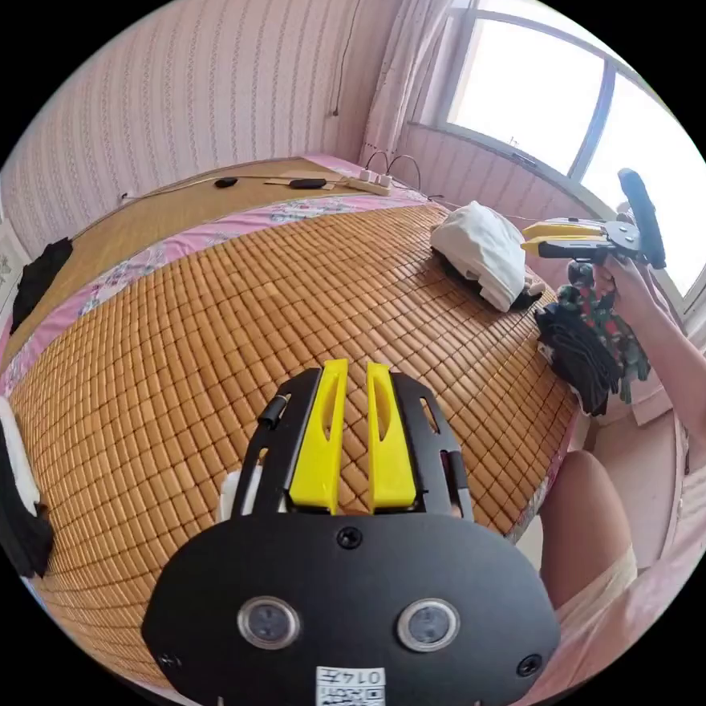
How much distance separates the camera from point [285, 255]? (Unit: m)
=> 0.490 m.
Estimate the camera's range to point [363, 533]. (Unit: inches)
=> About 1.8 in.
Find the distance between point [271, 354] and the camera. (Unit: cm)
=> Its depth is about 34.6 cm.
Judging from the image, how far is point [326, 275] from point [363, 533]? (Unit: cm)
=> Around 47.5 cm, point to point.
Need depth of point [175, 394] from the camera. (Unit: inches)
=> It's about 11.2 in away.
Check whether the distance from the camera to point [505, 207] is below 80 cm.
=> No
